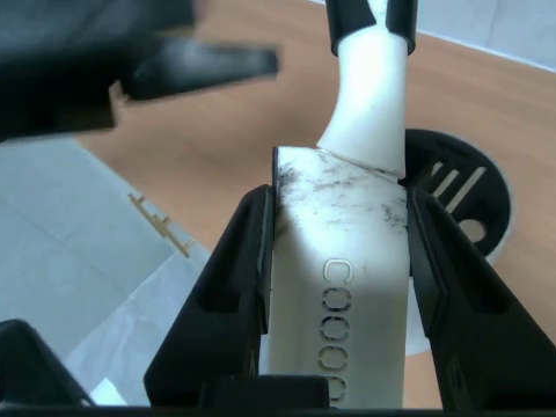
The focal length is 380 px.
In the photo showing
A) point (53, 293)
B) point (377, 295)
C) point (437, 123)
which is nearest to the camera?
point (377, 295)

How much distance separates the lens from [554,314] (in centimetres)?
37.7

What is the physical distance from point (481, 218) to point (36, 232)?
3.570 feet

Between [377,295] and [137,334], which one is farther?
[137,334]

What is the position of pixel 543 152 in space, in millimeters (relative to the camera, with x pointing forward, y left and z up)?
(493, -369, 78)

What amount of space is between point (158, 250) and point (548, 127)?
1203 millimetres

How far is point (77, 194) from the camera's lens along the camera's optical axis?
105.8 cm

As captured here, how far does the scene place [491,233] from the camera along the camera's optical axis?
0.891ft

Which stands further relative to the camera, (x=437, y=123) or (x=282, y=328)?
(x=437, y=123)

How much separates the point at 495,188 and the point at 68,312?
129.0 cm

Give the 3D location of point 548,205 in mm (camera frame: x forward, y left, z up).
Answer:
(447, -341, 4)

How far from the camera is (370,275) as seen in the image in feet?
0.410

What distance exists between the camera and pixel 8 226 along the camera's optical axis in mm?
980

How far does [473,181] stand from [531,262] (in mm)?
201

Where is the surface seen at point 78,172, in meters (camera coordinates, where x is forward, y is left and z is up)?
(1.031, 0.515, 0.095)

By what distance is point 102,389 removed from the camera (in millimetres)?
1294

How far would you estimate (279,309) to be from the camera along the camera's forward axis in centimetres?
13.0

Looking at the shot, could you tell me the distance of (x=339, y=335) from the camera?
124 millimetres

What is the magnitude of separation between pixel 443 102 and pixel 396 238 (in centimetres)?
54.5

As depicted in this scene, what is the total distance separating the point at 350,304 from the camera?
123mm

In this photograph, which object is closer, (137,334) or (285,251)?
(285,251)

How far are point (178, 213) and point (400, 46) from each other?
0.491m

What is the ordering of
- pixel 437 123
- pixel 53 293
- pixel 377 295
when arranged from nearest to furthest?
pixel 377 295 < pixel 437 123 < pixel 53 293
